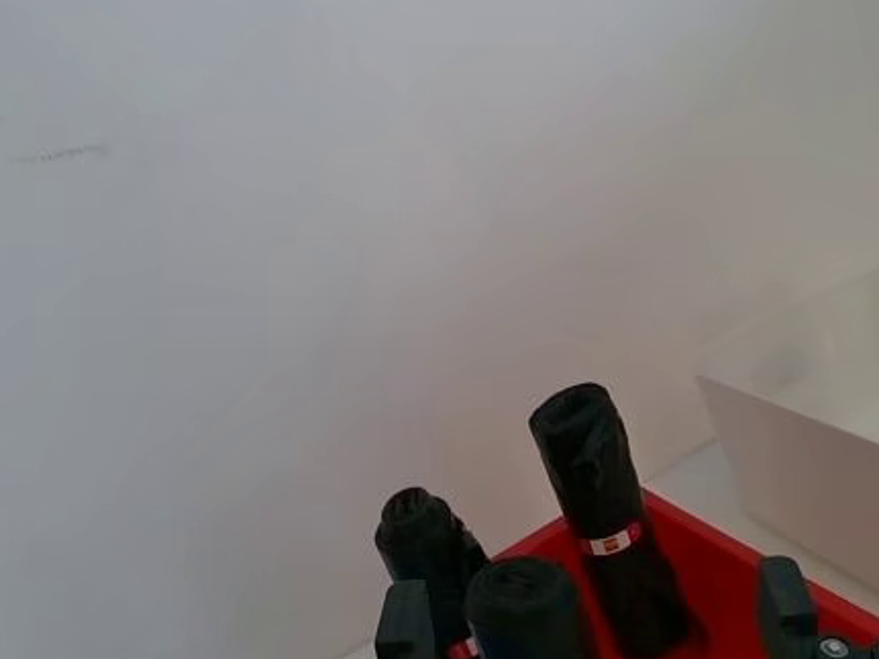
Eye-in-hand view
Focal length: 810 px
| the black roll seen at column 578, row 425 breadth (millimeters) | 36 |
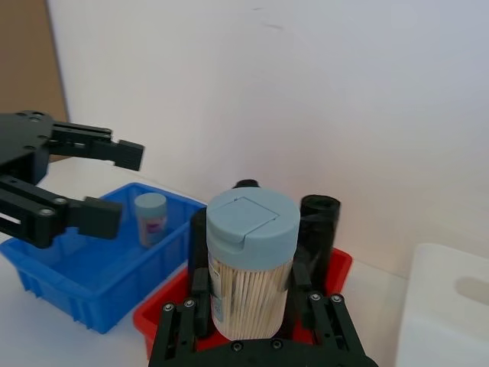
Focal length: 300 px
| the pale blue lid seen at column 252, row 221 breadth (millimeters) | 43 |
